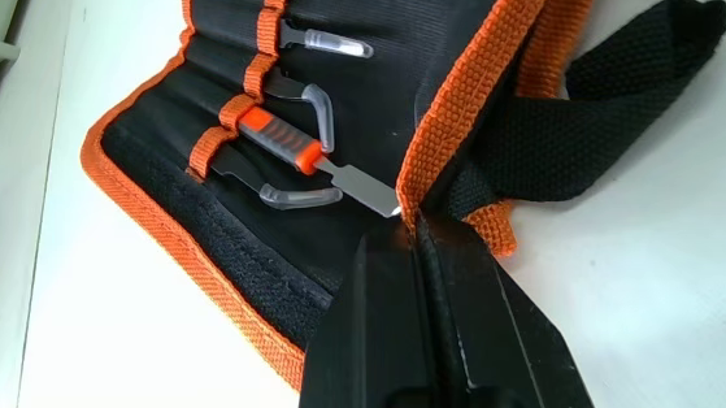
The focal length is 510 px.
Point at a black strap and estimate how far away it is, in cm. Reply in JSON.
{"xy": [596, 116], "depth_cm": 9.7}
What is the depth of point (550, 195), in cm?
10.3
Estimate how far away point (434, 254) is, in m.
0.08
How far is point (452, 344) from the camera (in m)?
0.06
